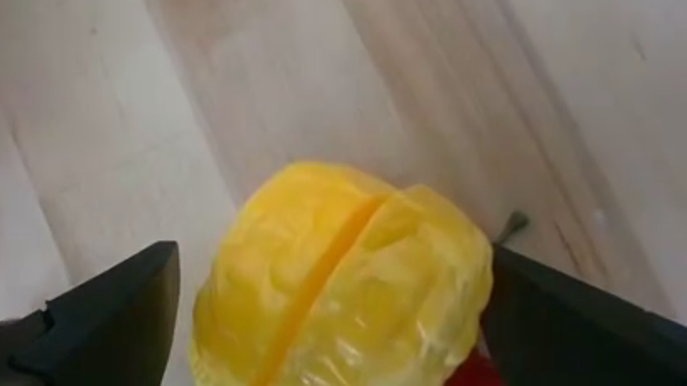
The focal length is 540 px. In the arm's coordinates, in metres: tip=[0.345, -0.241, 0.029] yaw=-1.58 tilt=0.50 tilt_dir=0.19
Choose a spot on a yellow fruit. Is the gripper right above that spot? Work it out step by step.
Yellow fruit: at (340, 308)
Going straight down, the gripper lands at: (326, 265)
Gap right in the picture ≈ 0.002 m
Gap up in the picture ≈ -0.006 m
Picture right, in the arm's axes = (cos(yaw), sin(yaw)) = (cos(-1.58), sin(-1.58)) = (-0.009, -1.000)
Picture up, in the arm's axes = (-sin(yaw), cos(yaw)) = (1.000, -0.009)
Move = gap right · picture right + gap up · picture up = 0.002 · (-0.009, -1.000) + (-0.006) · (1.000, -0.009) = (-0.006, -0.002) m
Goal = tip + move = (0.345, -0.241) + (-0.006, -0.002) = (0.339, -0.243) m
Length of the move = √((-0.006)² + (-0.002)²) = 0.006 m
Lined up (within 0.02 m)? 0.006 < 0.02, so yes
